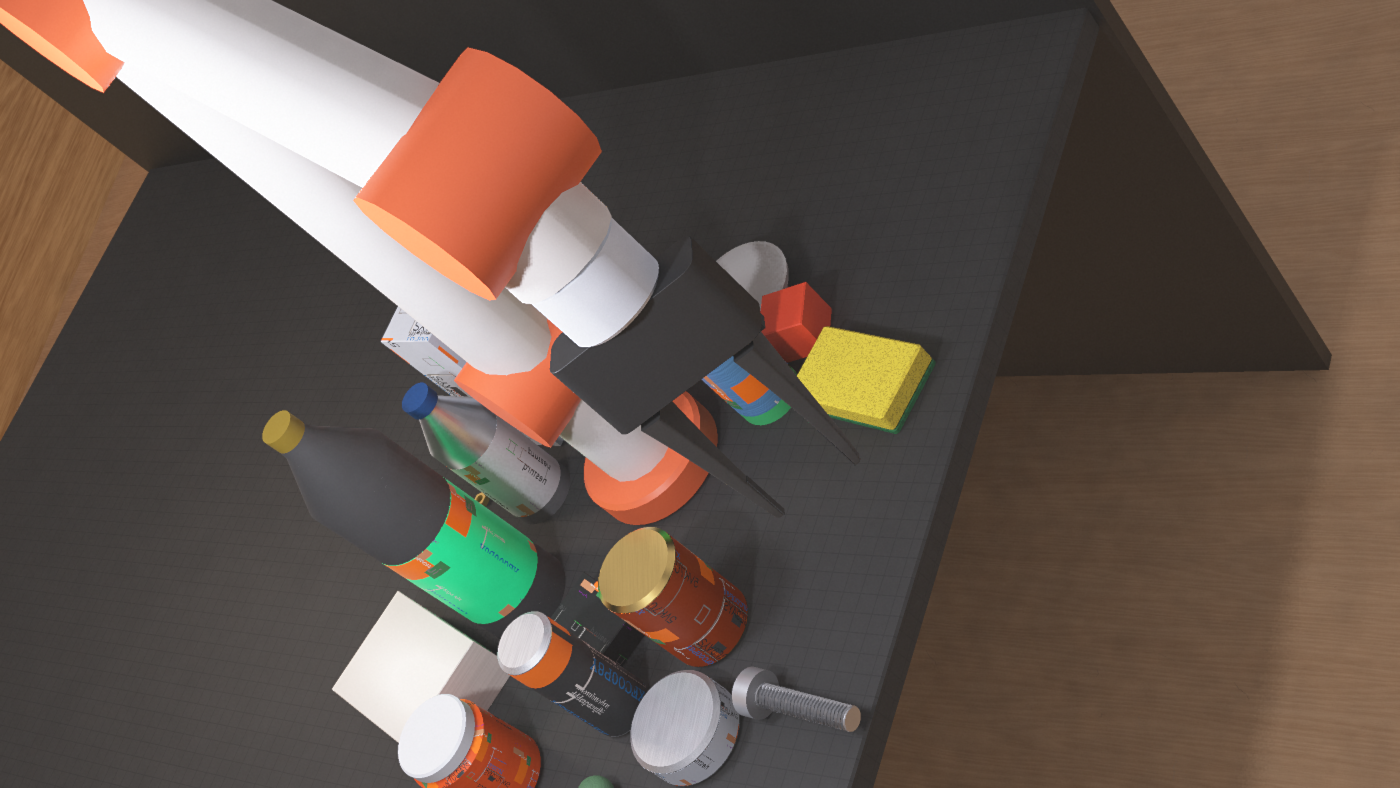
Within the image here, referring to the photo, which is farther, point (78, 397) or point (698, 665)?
point (78, 397)

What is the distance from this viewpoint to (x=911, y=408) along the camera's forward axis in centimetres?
139.8

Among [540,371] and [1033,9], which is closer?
[540,371]

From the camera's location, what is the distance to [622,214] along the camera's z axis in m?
1.771

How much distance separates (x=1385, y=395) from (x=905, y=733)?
65.3cm

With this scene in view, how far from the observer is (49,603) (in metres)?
2.033

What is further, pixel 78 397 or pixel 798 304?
pixel 78 397

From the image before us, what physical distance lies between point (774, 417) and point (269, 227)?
0.975 m

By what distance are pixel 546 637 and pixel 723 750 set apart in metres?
0.160

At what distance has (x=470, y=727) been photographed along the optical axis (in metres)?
1.371

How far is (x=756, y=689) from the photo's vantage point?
4.278 feet

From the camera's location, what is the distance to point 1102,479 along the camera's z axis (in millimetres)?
2028

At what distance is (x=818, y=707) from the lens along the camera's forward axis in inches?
49.65

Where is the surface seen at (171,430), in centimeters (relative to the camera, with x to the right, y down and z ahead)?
(-63.7, 4.4, 207.8)

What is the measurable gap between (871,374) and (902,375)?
3.1 centimetres

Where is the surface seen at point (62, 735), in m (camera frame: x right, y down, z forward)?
(-0.692, 0.371, 1.871)

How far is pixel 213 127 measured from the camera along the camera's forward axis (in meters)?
1.135

